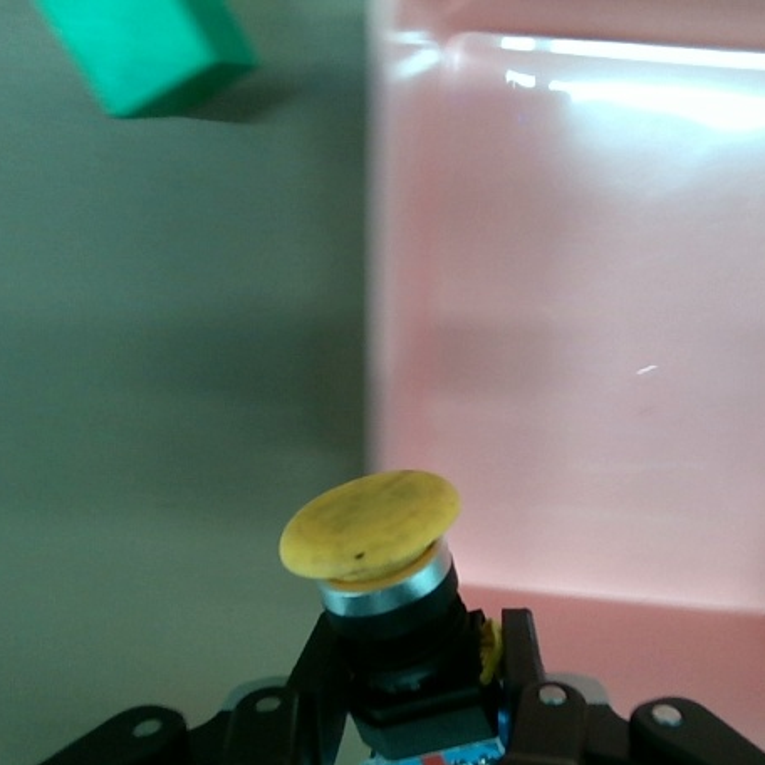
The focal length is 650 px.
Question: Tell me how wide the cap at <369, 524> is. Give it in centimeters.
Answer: 3.9 cm.

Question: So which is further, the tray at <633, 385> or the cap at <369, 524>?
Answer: The tray.

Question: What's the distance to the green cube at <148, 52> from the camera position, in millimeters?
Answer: 240 mm.

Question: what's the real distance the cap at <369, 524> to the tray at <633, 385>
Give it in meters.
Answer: 0.230 m.

